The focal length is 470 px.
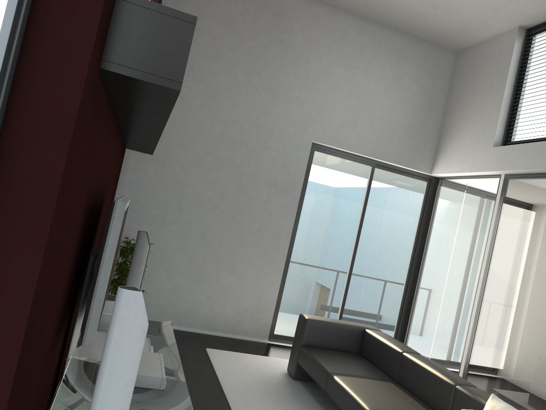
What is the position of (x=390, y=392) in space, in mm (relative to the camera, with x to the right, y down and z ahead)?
(969, 1551, 3914)

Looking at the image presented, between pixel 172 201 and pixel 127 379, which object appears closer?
pixel 127 379

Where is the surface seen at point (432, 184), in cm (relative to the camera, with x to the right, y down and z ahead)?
(231, -30, 687)

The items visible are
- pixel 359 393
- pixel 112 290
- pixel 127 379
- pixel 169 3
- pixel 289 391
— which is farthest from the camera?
pixel 169 3

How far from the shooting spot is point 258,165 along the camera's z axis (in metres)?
6.04

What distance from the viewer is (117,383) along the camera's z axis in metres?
1.93

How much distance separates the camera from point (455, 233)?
6.21 m

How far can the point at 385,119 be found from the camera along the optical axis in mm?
6516

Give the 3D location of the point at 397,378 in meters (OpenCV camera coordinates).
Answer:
(1.14, 1.59, 4.32)

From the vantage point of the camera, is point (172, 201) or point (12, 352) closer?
point (12, 352)

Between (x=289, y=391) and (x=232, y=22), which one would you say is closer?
(x=289, y=391)

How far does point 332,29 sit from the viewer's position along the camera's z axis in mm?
6262

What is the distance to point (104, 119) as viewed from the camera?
2355mm

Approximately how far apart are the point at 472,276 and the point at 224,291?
3.05 meters

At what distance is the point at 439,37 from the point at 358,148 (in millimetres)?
1891

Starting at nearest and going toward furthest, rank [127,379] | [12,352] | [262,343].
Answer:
[12,352], [127,379], [262,343]

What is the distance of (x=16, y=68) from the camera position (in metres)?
1.45

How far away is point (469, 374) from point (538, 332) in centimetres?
107

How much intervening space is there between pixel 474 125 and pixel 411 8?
1.68 metres

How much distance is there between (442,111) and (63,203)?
20.2ft

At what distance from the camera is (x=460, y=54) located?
6713mm

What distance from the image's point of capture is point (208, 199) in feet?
19.3

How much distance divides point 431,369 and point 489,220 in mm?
2455
